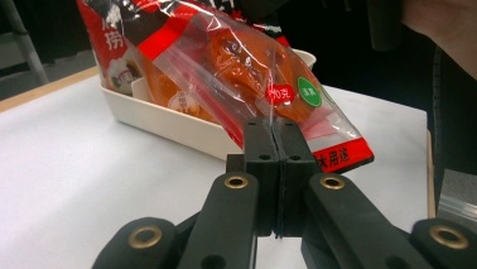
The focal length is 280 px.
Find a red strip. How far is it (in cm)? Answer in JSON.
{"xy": [160, 41], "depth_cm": 14.0}
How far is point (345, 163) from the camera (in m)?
0.140
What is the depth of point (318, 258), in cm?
7.6
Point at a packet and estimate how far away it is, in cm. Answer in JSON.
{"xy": [246, 77], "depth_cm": 13.6}
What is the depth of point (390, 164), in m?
0.316
